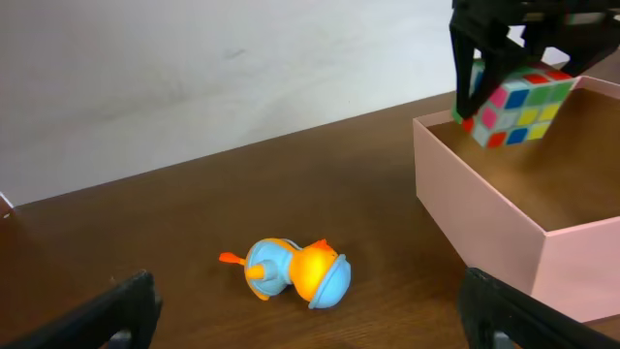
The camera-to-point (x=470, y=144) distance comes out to 340 millimeters.
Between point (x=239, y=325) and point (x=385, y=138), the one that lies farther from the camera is point (x=385, y=138).
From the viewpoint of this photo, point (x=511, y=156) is 357 millimeters away.
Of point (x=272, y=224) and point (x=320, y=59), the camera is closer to point (x=272, y=224).
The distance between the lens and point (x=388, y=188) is 405 millimeters.
